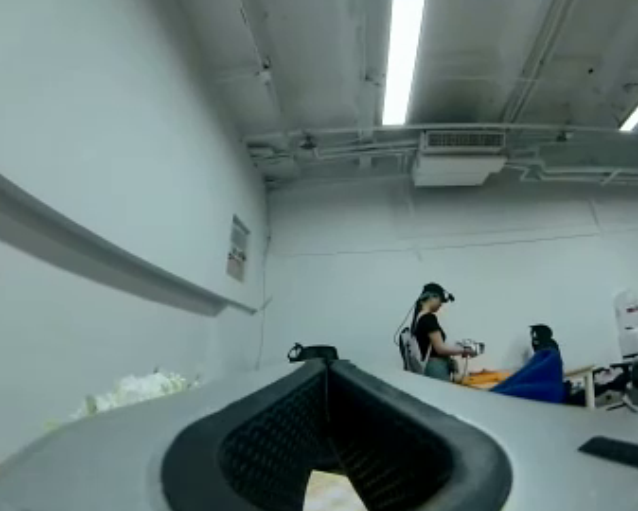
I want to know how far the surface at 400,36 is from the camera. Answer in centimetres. 140.8 cm
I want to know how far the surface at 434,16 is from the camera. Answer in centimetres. 170.4 cm
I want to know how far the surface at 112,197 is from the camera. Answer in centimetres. 110.8 cm
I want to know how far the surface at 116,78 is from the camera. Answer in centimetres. 102.6 cm
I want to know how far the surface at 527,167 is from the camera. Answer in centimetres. 264.2 cm
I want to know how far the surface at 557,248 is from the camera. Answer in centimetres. 283.2 cm
